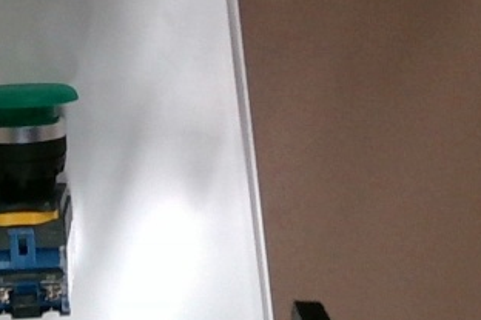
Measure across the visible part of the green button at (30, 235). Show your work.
Real size: about 8.4 cm
Edges: (19, 85), (37, 317)
Apparent size = sqrt((37 - 19)^2 + (317 - 85)^2) = 233 px
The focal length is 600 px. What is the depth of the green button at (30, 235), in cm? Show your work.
Depth = focal length * real size / apparent size = 600 * 8.4 / 233 = 21.6 cm
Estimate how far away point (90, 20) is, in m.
0.244
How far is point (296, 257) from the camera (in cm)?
32.2
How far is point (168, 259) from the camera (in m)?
0.258
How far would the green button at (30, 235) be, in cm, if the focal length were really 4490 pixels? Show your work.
Depth = focal length * real size / apparent size = 4490 * 8.4 / 233 = 161.9 cm
